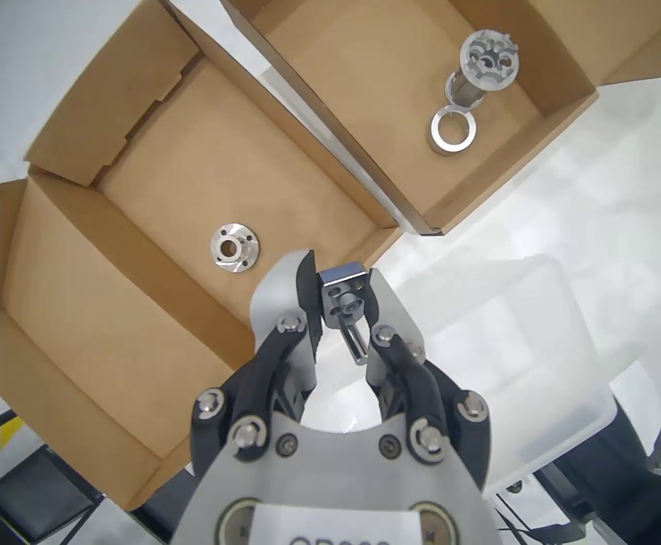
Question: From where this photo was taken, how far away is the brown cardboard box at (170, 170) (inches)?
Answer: It's 11.8 inches away.

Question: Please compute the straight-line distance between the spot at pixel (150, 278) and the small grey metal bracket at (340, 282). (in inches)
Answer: Approximately 8.9 inches.

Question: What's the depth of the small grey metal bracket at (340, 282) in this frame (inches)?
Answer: It's roughly 5.1 inches from the lens.

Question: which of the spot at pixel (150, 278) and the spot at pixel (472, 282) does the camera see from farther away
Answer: The spot at pixel (472, 282) is further away.

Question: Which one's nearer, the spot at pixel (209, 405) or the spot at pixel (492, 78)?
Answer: Should be the spot at pixel (209, 405).

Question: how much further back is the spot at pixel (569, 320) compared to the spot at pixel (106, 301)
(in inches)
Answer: By about 2.2 inches.

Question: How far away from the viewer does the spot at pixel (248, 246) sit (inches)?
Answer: Estimated at 11.5 inches.

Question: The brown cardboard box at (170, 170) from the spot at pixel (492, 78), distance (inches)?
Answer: roughly 14.4 inches

